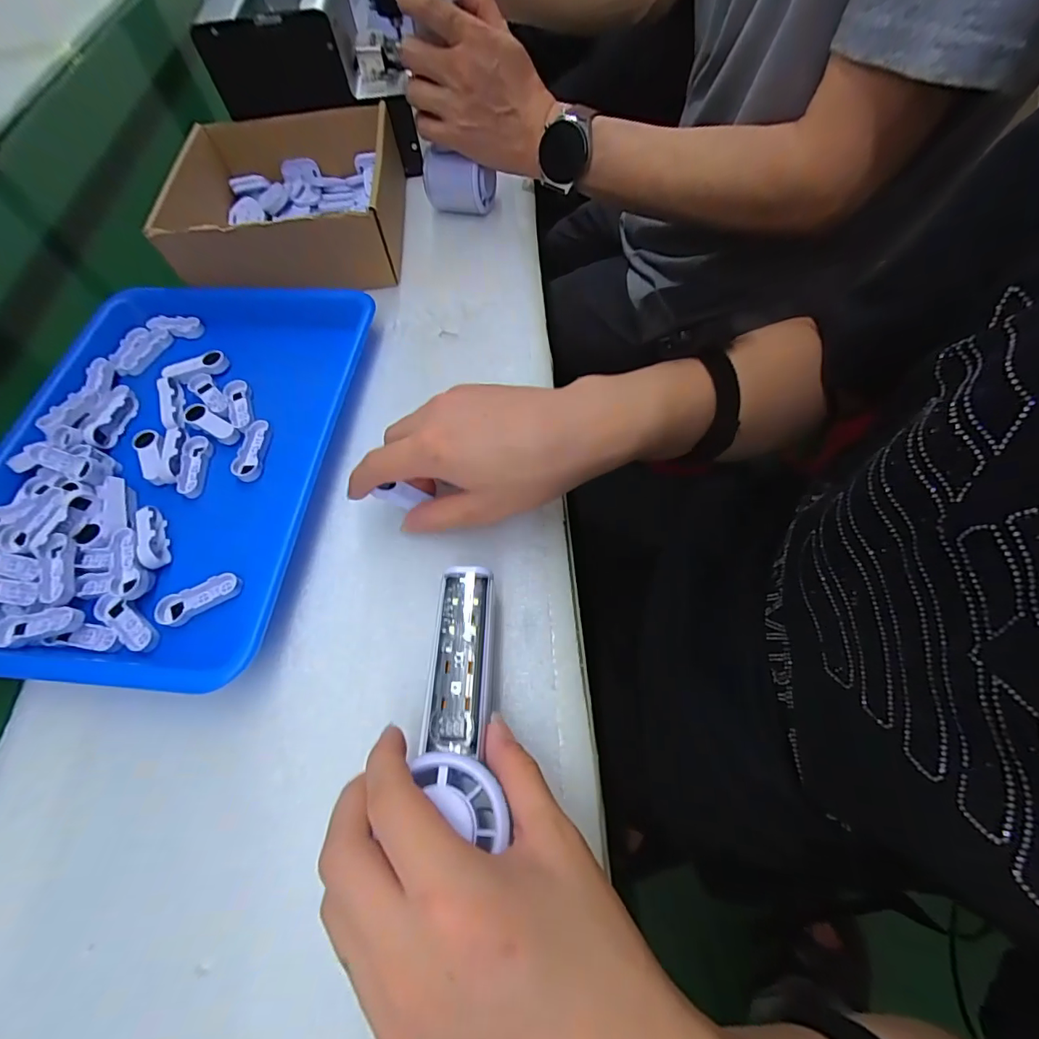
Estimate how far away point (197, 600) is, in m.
0.299
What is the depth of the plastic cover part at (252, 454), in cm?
35.9
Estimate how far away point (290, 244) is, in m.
0.431
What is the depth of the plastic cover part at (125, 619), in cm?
29.8
